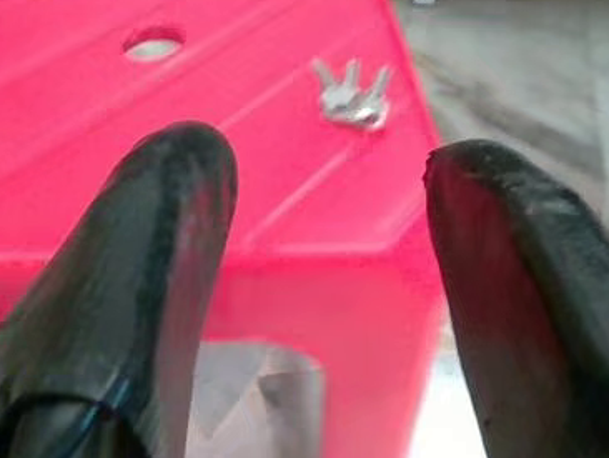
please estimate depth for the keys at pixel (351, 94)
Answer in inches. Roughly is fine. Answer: Approximately 12 inches.
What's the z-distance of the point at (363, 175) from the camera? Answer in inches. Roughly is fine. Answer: Somewhere near 11 inches.
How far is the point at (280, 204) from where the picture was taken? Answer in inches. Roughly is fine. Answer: 10 inches, roughly.
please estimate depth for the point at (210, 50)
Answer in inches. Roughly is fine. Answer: Depth: 13 inches.
